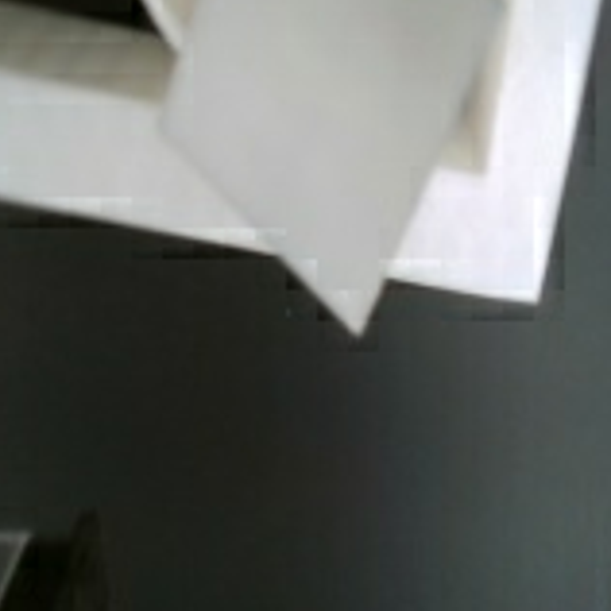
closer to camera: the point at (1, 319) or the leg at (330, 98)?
the leg at (330, 98)
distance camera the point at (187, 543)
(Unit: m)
0.234 m
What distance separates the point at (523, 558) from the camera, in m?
0.233 m
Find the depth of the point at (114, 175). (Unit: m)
0.157 m
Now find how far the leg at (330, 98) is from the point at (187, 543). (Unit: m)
0.170 m
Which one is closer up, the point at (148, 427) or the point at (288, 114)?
the point at (288, 114)
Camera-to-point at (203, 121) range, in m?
0.087 m
